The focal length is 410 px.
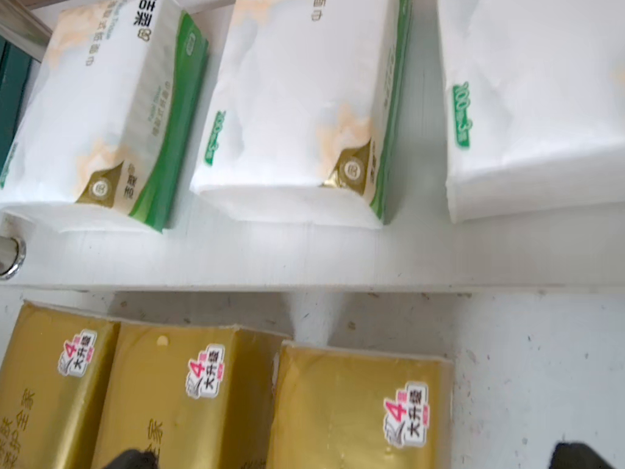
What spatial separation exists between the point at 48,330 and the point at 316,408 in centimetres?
18.4

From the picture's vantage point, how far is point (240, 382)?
0.734ft

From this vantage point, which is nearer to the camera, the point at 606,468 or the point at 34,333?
the point at 606,468

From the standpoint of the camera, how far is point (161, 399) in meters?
0.225

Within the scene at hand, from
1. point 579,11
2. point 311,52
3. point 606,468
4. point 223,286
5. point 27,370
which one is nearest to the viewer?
point 606,468

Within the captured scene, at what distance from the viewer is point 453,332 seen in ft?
0.814

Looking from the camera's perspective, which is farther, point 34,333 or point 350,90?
point 34,333

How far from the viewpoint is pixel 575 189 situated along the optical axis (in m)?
0.162

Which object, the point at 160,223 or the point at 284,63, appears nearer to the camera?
the point at 284,63

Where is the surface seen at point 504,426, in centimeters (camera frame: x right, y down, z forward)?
(11.0, 10.2, 22.4)

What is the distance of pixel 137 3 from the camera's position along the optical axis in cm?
25.6

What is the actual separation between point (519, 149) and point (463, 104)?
1.11 inches

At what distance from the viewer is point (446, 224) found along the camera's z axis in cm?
20.4

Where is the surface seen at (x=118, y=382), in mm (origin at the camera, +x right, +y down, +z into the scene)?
(-109, 78, 241)

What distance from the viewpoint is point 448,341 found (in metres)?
0.247

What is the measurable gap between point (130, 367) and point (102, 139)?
4.69 inches

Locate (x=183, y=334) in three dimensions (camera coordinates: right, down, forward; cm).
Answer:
(-7.0, 5.2, 23.3)

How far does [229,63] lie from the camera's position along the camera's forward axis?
0.214 meters

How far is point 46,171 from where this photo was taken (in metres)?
0.240

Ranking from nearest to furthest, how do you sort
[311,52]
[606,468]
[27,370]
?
[606,468]
[311,52]
[27,370]

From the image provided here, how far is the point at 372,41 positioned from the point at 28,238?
0.279 meters

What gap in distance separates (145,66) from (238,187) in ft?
0.355

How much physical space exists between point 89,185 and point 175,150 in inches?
2.28
